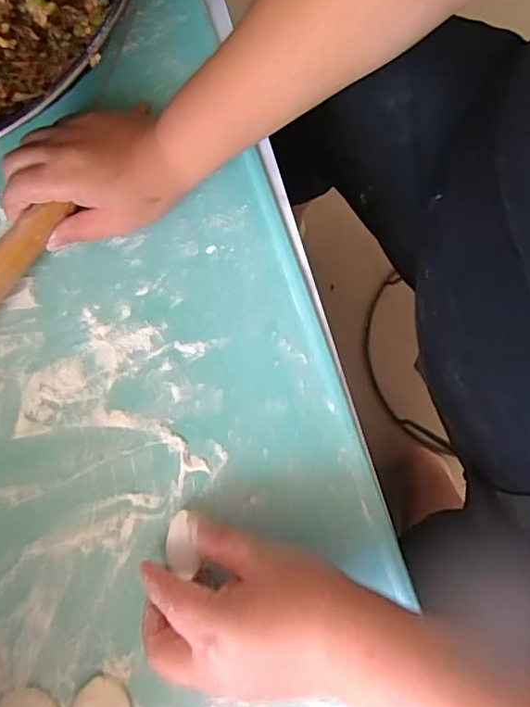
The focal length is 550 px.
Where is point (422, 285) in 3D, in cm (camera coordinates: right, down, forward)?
(10.4, -5.0, 35.6)

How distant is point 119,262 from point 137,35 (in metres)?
0.177

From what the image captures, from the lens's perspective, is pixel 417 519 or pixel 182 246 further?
pixel 417 519

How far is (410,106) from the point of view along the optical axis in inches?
15.77

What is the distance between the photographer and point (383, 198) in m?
0.440

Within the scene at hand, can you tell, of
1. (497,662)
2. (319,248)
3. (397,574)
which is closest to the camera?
(497,662)

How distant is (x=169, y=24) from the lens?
1.256 ft

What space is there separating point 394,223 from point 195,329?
185mm

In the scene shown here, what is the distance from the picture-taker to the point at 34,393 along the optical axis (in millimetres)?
394

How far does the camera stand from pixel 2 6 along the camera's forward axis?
331mm

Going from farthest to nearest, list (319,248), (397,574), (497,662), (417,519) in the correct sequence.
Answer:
(319,248) → (417,519) → (397,574) → (497,662)

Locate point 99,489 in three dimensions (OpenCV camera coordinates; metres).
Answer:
(-0.104, 0.077, 0.390)

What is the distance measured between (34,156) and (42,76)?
0.083m

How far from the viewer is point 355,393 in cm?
91.8

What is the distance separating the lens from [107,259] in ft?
1.273

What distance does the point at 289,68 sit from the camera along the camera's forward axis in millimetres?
280

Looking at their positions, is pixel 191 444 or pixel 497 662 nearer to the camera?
pixel 497 662

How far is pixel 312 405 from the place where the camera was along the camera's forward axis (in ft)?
1.235

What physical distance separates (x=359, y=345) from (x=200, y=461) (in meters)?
0.601

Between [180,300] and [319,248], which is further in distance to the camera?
[319,248]

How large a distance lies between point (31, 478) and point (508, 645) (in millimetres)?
289

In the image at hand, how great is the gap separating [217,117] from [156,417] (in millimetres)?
199

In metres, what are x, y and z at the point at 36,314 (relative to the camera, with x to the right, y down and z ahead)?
(-0.156, -0.035, 0.394)
